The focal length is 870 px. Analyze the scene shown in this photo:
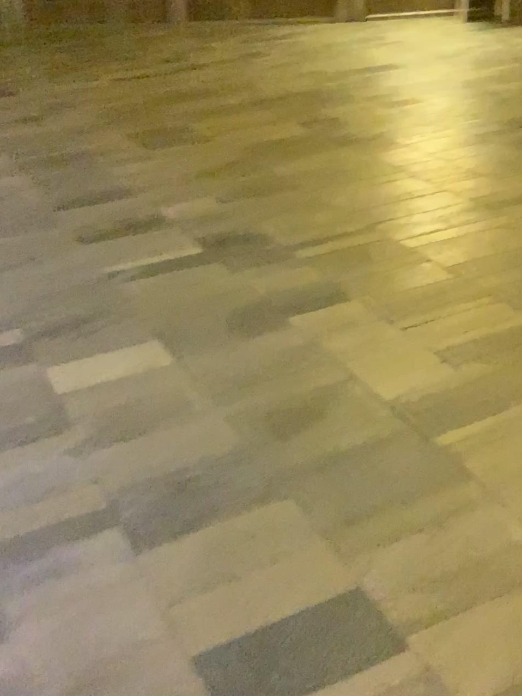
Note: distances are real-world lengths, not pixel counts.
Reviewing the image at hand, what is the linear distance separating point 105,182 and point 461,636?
3.56 meters

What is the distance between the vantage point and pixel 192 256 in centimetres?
373

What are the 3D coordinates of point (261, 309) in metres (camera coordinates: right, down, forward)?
(0.00, -0.14, 3.23)

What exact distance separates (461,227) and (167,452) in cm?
201

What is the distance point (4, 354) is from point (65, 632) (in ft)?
4.47

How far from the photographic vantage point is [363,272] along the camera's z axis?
11.4 feet

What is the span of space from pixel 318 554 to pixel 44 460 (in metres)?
0.85

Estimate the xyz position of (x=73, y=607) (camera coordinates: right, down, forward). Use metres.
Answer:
(-0.41, 0.57, 1.93)

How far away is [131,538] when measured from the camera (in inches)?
83.6

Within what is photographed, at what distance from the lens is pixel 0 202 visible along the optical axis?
179 inches

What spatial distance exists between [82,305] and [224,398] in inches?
36.7

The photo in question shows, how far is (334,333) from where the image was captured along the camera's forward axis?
3.03m

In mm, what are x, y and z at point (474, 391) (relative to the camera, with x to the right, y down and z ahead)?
(653, 132, 2638)

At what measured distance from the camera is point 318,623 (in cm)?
185

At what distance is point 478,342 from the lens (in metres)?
2.91

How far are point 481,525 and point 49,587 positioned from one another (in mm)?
1017

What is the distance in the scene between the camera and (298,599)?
6.27 ft

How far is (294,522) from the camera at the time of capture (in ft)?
7.03
